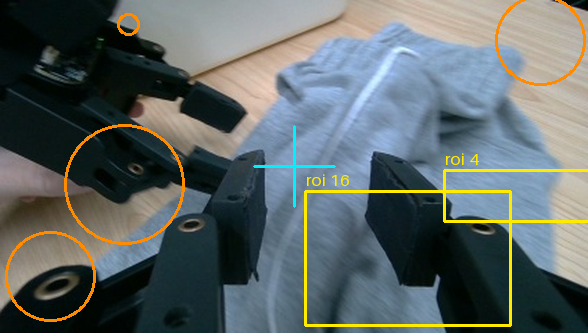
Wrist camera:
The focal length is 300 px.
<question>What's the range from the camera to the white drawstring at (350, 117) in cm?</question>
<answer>Around 17.3 centimetres.</answer>
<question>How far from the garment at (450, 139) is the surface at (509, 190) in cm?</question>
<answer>Around 4.7 centimetres.</answer>
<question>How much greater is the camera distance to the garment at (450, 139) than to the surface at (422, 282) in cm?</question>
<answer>Around 11.8 centimetres.</answer>
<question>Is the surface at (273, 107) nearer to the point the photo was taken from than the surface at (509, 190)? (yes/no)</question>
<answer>No.</answer>
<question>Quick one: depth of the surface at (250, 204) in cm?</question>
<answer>Around 7.9 centimetres.</answer>
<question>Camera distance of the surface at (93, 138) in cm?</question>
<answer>Around 12.0 centimetres.</answer>
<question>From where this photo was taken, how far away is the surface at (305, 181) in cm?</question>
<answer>Around 16.4 centimetres.</answer>
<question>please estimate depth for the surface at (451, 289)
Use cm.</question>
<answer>Around 7.0 centimetres.</answer>
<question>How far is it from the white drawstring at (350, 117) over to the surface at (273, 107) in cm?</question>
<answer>Around 6.0 centimetres.</answer>
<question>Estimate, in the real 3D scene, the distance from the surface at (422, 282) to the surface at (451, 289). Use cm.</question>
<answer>Around 1.3 centimetres.</answer>
